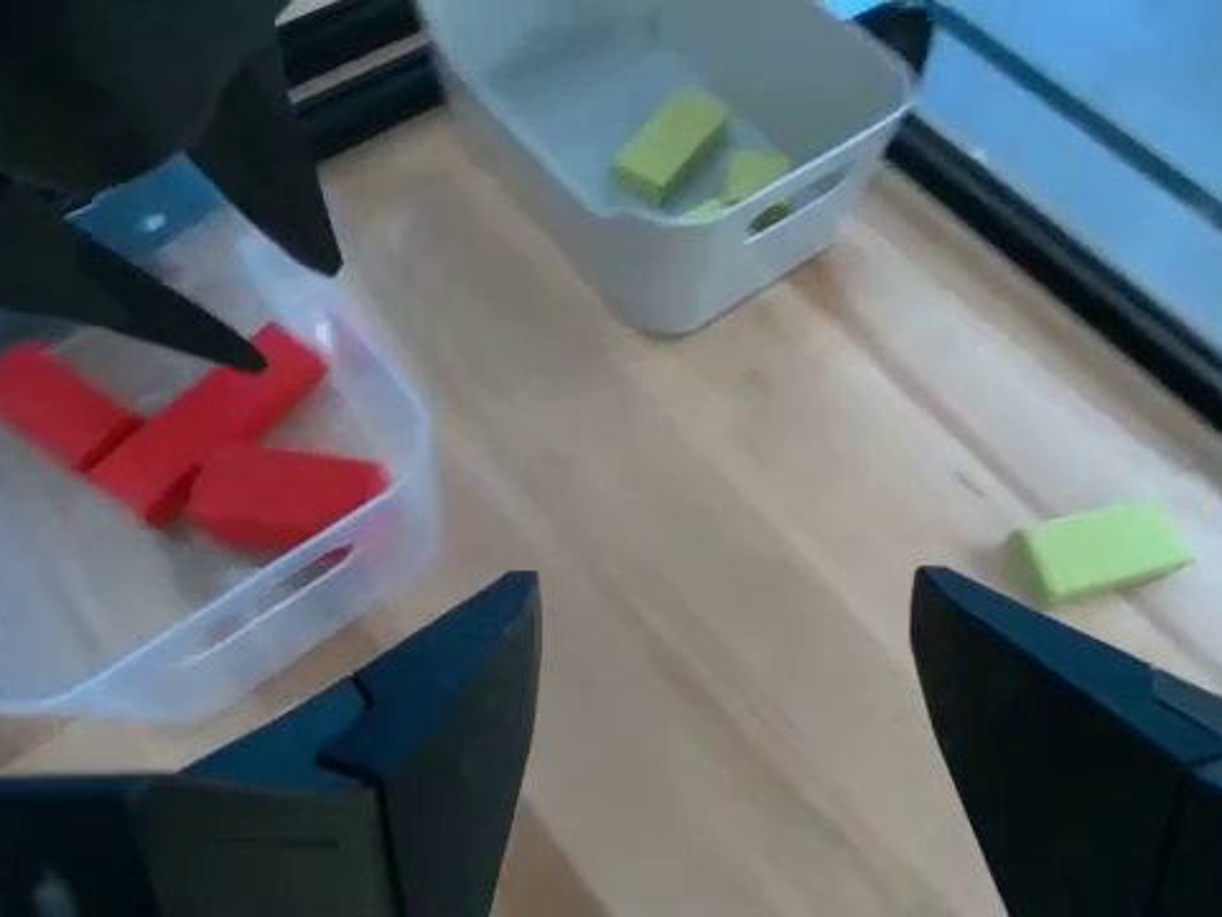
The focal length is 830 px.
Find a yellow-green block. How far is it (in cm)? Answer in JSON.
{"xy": [1108, 548], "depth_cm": 31.7}
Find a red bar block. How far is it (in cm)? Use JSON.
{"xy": [26, 390], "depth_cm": 31.6}
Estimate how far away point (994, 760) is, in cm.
8.5
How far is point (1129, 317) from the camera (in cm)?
37.1
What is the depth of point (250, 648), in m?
0.26
